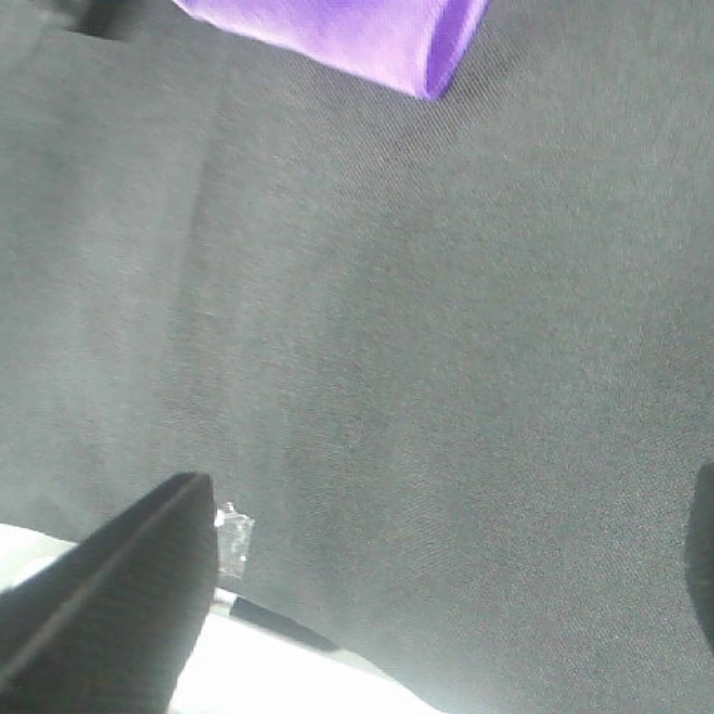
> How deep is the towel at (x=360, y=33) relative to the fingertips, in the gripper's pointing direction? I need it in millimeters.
Around 260 mm
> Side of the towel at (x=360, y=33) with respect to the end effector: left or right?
Left
